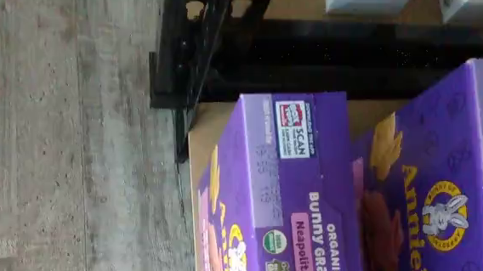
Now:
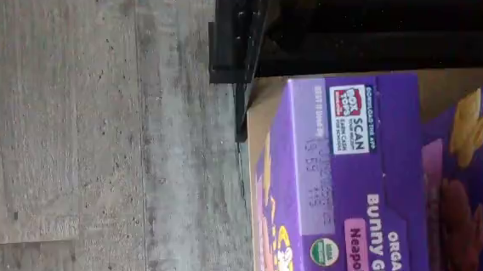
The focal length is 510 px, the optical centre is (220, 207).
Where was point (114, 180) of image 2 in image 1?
[54, 199]
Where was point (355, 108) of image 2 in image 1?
[297, 120]
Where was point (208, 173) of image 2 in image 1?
[149, 193]
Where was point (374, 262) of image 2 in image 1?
[316, 249]
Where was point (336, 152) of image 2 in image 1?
[282, 156]
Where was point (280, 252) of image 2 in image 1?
[231, 249]
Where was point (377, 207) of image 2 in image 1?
[318, 203]
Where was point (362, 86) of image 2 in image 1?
[302, 102]
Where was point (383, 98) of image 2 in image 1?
[319, 113]
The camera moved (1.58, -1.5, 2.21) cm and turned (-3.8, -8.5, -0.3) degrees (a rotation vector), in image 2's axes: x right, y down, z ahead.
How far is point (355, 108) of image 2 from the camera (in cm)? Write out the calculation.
Match in image 1: (297, 120)
Lens distortion: small
Corrected for the turn = (297, 120) rotated by (3.8, 8.5, 0.3) degrees = (379, 82)
Disparity in y = 82 − 108 = -26 px
Pixels from centre = 82 − 207 = -125 px
Depth = (focal length × move down − pixels from centre × move ahead) ÷ disparity = (510 × (-1.5) − (-125) × 2.21) ÷ (-26) = (-765 − (-276.25)) ÷ (-26) = -488.75 ÷ (-26) = 18.8 cm
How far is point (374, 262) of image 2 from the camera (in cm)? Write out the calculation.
Match in image 1: (316, 249)
Lens distortion: small
Corrected for the turn = (316, 249) rotated by (3.8, 8.5, 0.3) degrees = (397, 217)
Disparity in y = 217 − 262 = -45 px
Pixels from centre = 217 − 207 = 10 px
Depth = (focal length × move down − pixels from centre × move ahead) ÷ disparity = (510 × (-1.5) − 10 × 2.21) ÷ (-45) = (-765 − 22.1) ÷ (-45) = -787.1 ÷ (-45) = 17.5 cm
